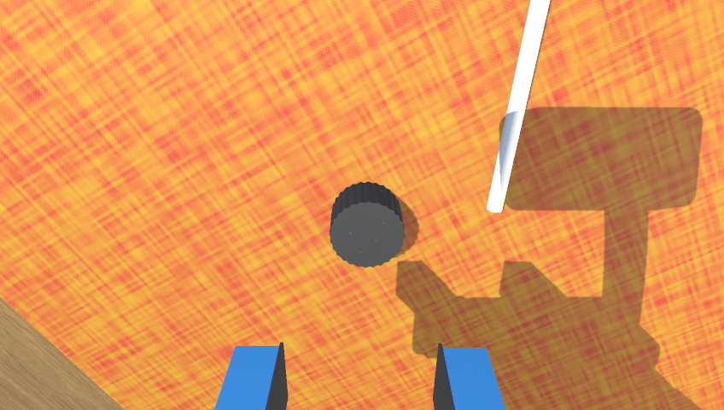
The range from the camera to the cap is 0.19 metres.
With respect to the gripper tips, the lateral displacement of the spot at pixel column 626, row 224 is 0.12 metres to the right.
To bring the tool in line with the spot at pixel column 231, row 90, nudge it left.
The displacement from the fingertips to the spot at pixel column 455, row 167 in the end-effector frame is 0.04 metres to the right, 0.01 metres up and 0.11 metres forward.
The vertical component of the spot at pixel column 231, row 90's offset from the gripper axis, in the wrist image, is 0.04 metres up.
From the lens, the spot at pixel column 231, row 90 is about 0.19 metres away.
